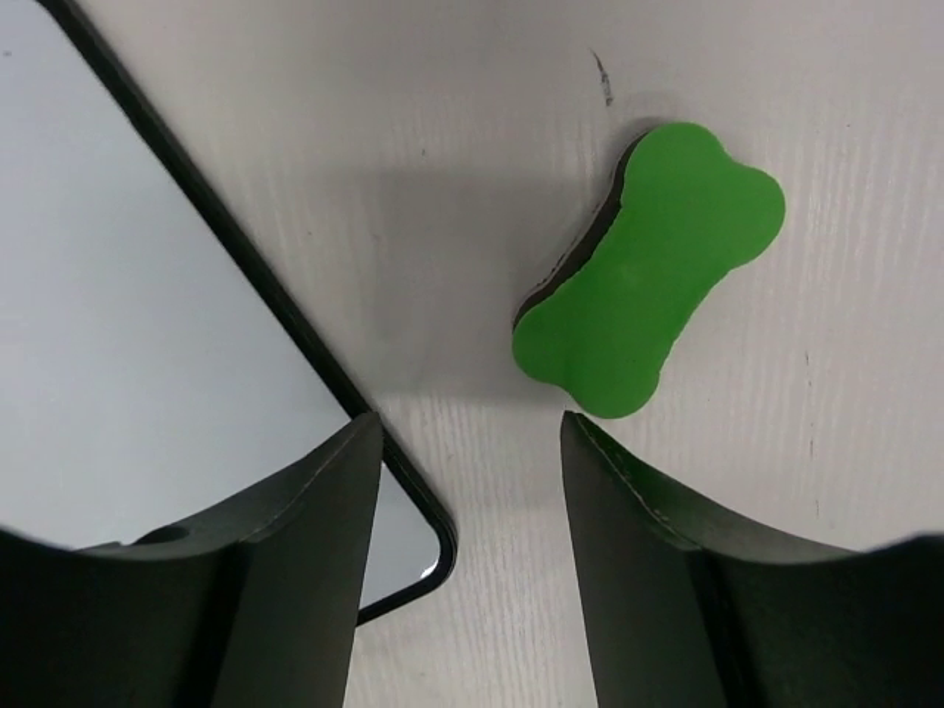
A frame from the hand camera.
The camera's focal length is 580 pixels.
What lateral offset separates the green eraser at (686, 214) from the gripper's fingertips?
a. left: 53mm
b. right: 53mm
b.
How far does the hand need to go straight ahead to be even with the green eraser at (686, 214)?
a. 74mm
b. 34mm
b.
